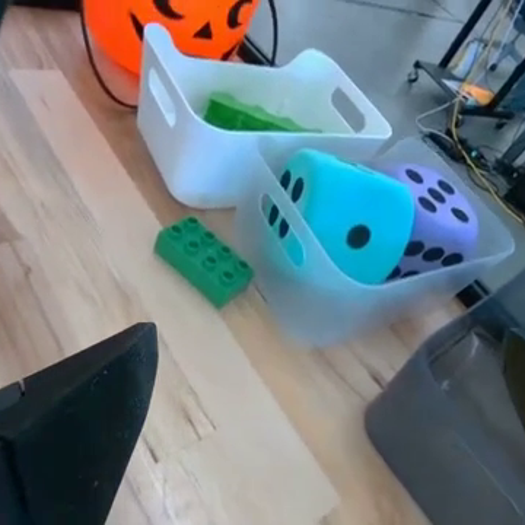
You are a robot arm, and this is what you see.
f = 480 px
Should someone who says the green brick at pixel column 194, row 253 appears left of the gripper in the wrist camera view be corrected?
A. yes
B. no
B. no
If the arm swaps the places of the teal die at pixel column 353, row 203 and the green brick at pixel column 194, row 253, which way does the green brick at pixel column 194, row 253 travel in the image, left or right?
A. right
B. left
A. right
